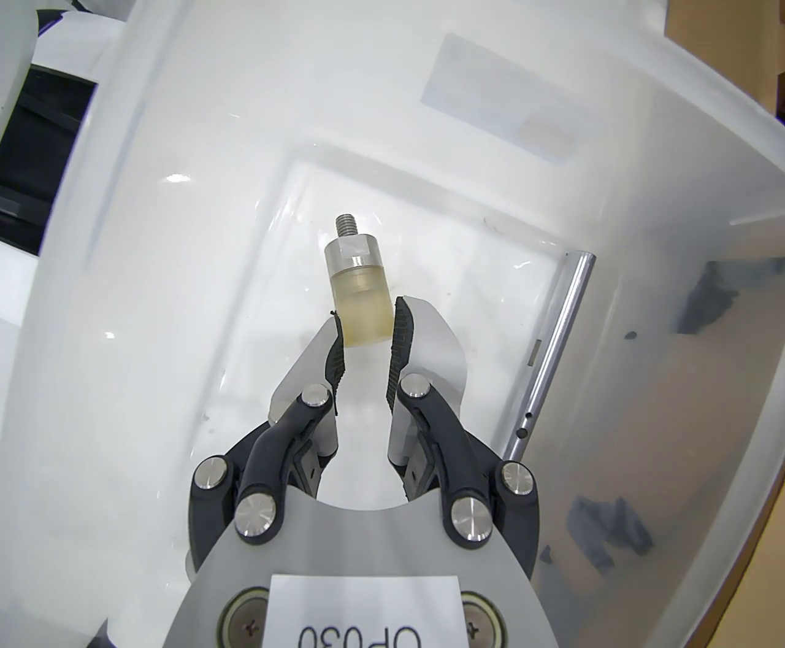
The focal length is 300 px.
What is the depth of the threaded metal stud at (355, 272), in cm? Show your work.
Actual size ≈ 5.7 cm
Endpoints: (341, 215), (373, 343)
Size in pixels = √((373 − 341)² + (343 − 215)²) = 132 px
Depth = focal length × actual size ÷ size in pixels = 300 × 5.7 ÷ 132 = 13.0 cm
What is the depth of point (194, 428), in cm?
16.0
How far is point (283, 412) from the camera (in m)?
0.082
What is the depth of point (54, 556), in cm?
16.1
